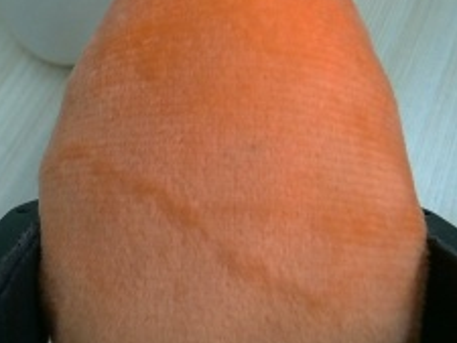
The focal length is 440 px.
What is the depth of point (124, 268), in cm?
6.8
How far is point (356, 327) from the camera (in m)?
0.065
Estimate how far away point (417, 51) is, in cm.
24.4
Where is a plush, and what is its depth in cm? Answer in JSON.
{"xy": [234, 222], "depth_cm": 6.4}
